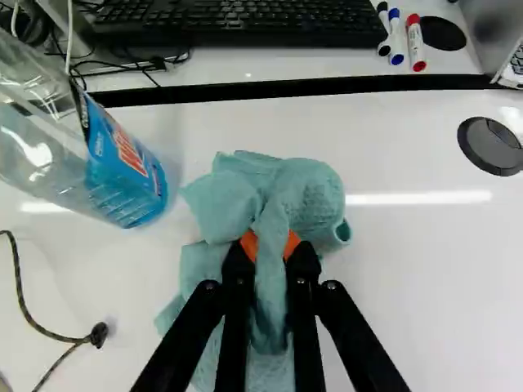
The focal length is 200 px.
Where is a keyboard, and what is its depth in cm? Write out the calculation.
Location: (341, 24)
Endpoints: (93, 24), (382, 24)
Span in pixels = 382 - 93 = 289 px
True span ~ 42.8 cm
Depth = focal length * true span / span in pixels = 200 * 42.8 / 289 = 29.6 cm
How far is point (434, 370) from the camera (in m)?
0.170
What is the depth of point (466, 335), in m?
0.178
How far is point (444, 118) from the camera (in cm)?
26.0
